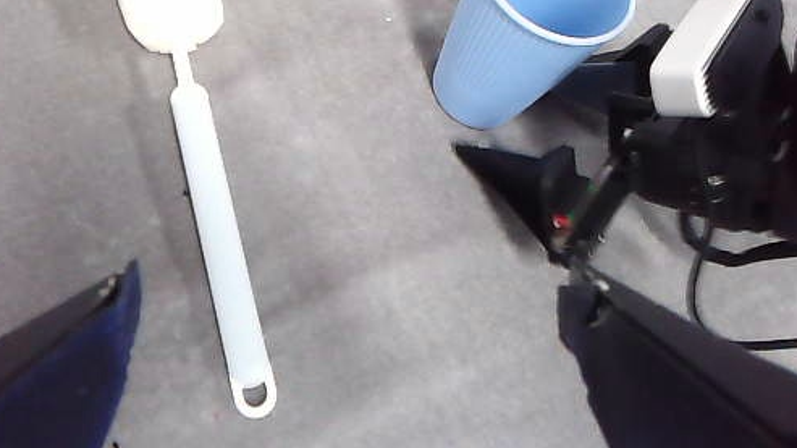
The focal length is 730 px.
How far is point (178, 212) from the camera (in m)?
0.37
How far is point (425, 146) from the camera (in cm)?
42.8
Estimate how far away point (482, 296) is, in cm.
38.9
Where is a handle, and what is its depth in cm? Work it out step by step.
Pixel: (249, 369)
Endpoints: (182, 81), (260, 415)
Size in pixels = sqrt((260 - 182)**2 + (415 - 81)**2) = 343 px
Real size ~ 16.9 cm
Distance = focal length * real size / size in pixels = 730 * 16.9 / 343 = 36.0 cm
